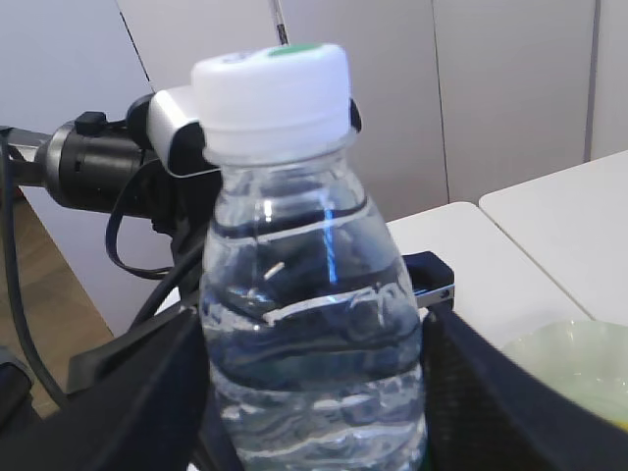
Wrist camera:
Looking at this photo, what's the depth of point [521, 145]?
Roughly 1.473 metres.
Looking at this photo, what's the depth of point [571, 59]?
Roughly 1.323 metres.
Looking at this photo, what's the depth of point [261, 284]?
Roughly 0.101 metres.
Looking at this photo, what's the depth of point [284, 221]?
Roughly 0.100 metres.
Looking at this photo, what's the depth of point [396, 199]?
Roughly 1.526 metres.
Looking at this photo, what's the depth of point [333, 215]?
Roughly 0.100 metres.
